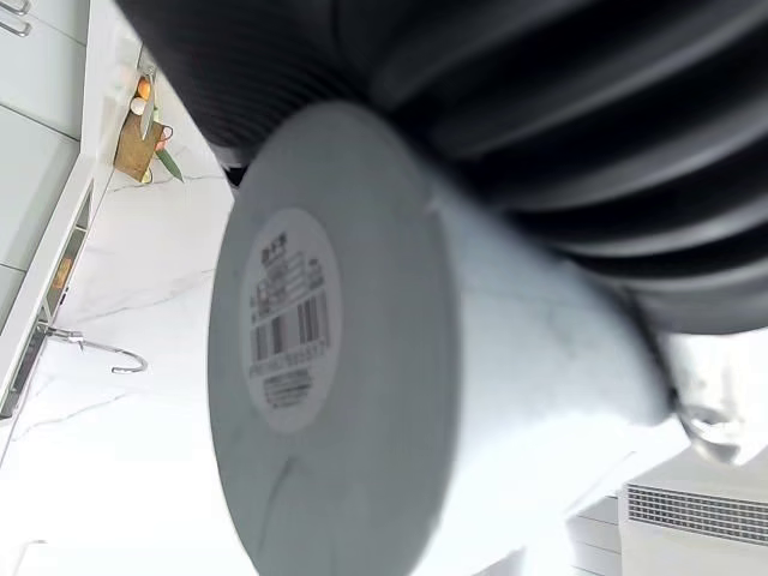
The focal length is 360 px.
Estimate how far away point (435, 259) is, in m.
0.051
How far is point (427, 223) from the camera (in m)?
0.052
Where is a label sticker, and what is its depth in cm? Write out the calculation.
Pixel: (292, 291)
Edges: (291, 209), (291, 431)
Size in pixels = 431 − 209 = 222 px
Actual size ≈ 4.5 cm
Depth = focal length × actual size ÷ size in pixels = 360 × 4.5 ÷ 222 = 7.3 cm
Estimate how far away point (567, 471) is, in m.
0.065
